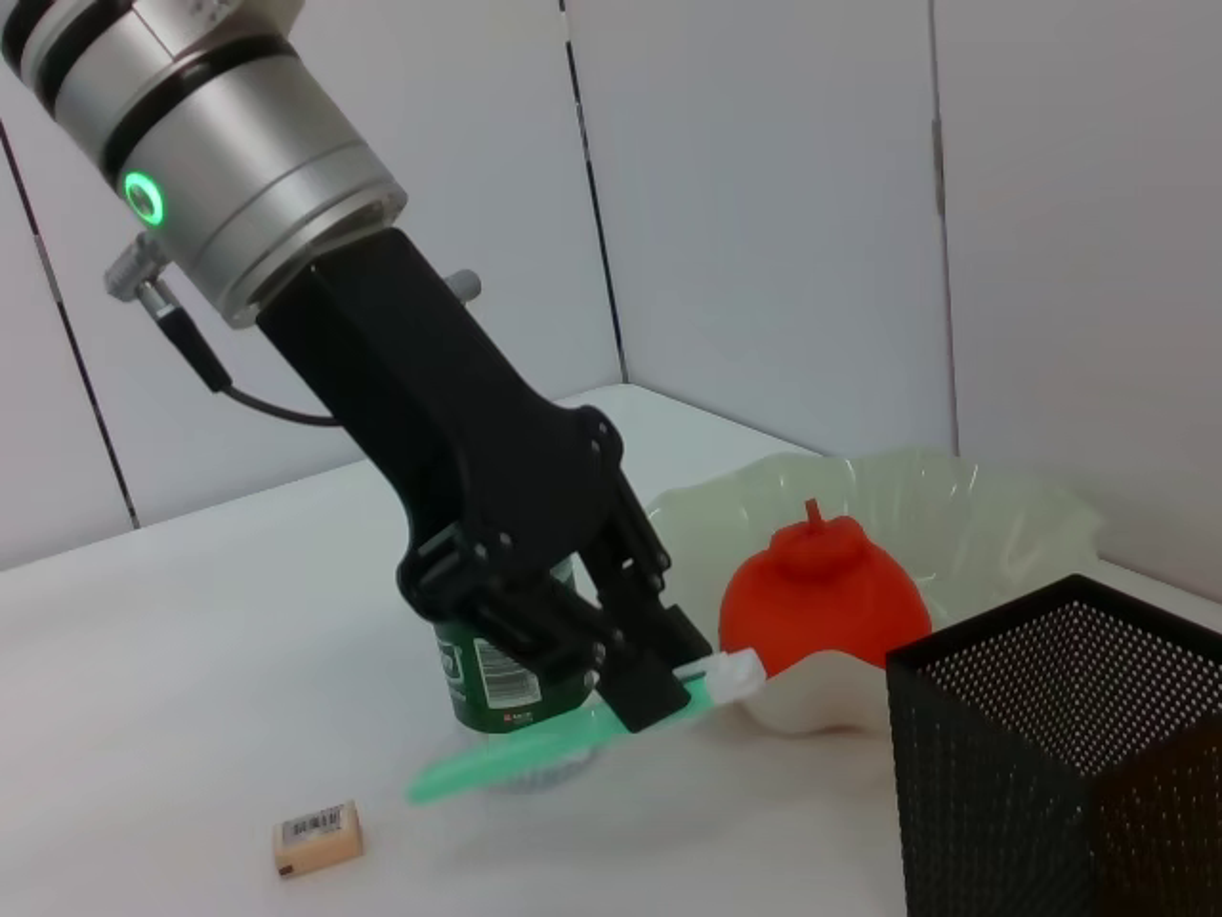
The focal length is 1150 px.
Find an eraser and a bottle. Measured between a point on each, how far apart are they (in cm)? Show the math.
Eraser: pixel (316, 841), depth: about 44.2 cm
Bottle: pixel (499, 698), depth: about 45.4 cm
Offset in the image plane: about 8.5 cm
Depth offset = 45.4 - 44.2 = 1.2 cm
Straight-line distance = sqrt(offset in the image plane^2 + depth offset^2) = sqrt(8.5^2 + 1.2^2) = 8.6 cm
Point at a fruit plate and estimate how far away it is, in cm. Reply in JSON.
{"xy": [982, 535], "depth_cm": 55.4}
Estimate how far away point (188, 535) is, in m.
0.81
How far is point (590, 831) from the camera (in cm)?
44.1
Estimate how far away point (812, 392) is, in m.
0.75
